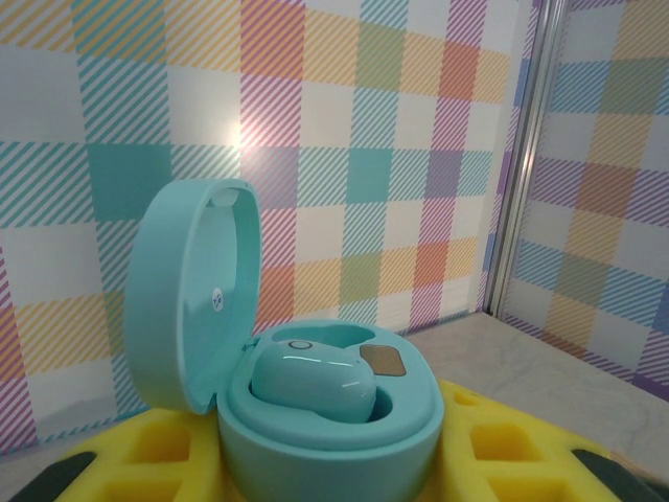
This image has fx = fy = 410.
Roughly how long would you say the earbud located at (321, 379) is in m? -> Roughly 0.020 m.
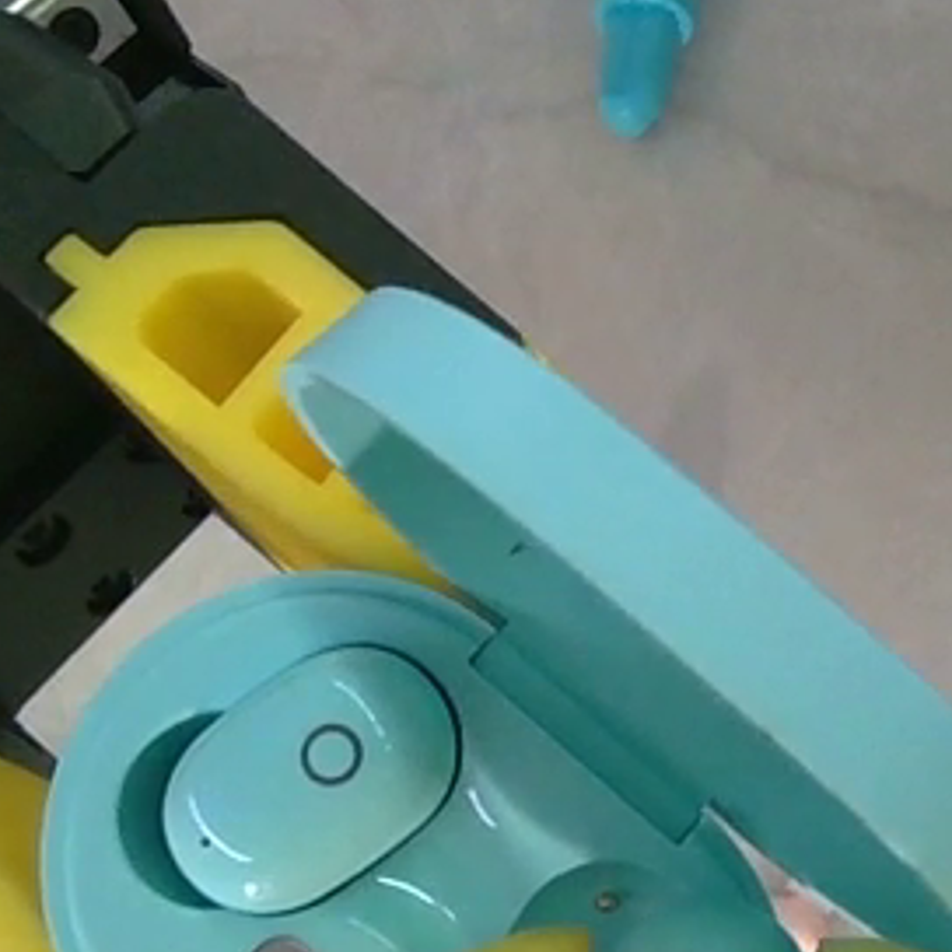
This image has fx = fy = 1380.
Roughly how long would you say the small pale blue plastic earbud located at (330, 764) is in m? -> Roughly 0.022 m.
